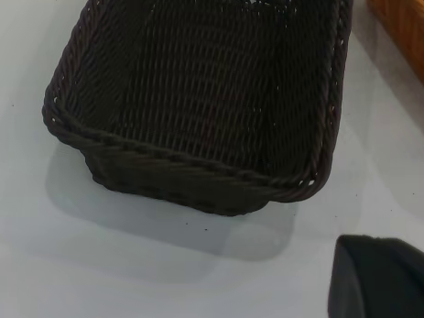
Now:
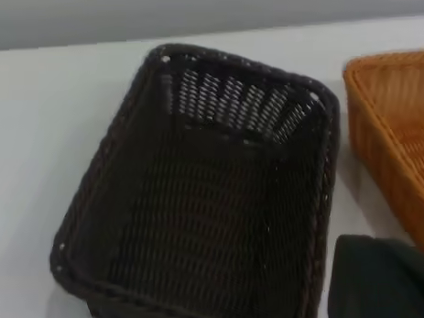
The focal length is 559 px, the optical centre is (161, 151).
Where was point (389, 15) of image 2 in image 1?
out of view
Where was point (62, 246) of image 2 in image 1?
[56, 99]
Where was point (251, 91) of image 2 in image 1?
out of view
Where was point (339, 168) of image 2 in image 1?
[354, 20]
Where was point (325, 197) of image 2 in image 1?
[341, 42]
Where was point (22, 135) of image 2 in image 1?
[8, 3]
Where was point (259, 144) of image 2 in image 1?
[267, 2]
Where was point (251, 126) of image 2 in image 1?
out of view
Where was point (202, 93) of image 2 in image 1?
out of view
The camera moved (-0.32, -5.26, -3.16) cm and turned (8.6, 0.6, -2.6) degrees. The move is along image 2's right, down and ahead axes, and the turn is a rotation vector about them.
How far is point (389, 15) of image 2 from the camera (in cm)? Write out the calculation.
Same point in image 1: out of view, so can't triangulate
Depth ≈ 95.1 cm
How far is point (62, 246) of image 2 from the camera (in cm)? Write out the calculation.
Same point in image 1: (56, 99)
Lens distortion: small
Without the rotation = (56, 99) rotated by (-8.6, -0.6, 2.6) degrees = (51, 178)
Parallax in y = 178 - 246 = -68 px
Pixels from centre = 178 - 151 = 27 px
Depth = (focal length * move down - pixels from centre * move ahead) / parallax = (559 * (-5.26) - 27 * (-3.16)) / (-68) = (-2940.34 - (-85.32)) / (-68) = -2855.02 / (-68) = 42.0 cm
